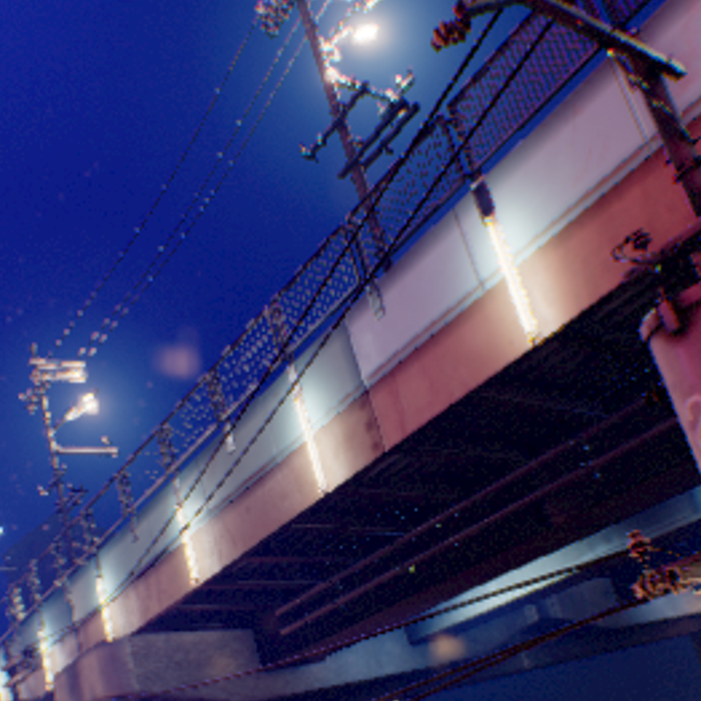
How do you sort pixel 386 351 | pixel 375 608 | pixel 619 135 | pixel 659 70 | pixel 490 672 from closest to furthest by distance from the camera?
pixel 659 70 → pixel 619 135 → pixel 386 351 → pixel 375 608 → pixel 490 672

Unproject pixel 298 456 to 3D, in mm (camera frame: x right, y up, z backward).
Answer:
(-956, -2029, -15612)

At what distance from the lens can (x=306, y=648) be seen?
20796 millimetres

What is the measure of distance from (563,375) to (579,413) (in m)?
0.87

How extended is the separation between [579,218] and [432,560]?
28.3ft

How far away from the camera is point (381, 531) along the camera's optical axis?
57.3ft

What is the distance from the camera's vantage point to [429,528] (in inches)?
677

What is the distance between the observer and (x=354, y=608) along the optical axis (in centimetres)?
1924

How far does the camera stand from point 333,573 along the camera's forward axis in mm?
19971

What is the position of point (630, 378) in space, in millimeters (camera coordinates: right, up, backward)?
(4474, -567, -13997)

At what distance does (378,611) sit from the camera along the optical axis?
1863 centimetres

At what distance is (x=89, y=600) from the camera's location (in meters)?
22.6

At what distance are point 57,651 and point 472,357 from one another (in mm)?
18248

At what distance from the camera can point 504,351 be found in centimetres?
1208

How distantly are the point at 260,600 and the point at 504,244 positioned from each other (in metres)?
12.5

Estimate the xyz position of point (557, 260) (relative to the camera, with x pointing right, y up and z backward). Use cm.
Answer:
(267, 103, -1156)

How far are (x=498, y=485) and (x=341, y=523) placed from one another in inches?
130

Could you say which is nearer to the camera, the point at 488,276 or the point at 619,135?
the point at 619,135

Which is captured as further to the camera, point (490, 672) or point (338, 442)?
point (490, 672)

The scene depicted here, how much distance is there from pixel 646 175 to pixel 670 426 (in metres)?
4.42

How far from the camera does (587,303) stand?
11.1 metres

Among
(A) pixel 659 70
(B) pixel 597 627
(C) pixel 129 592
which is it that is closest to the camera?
(A) pixel 659 70

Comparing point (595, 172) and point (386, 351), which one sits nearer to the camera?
point (595, 172)
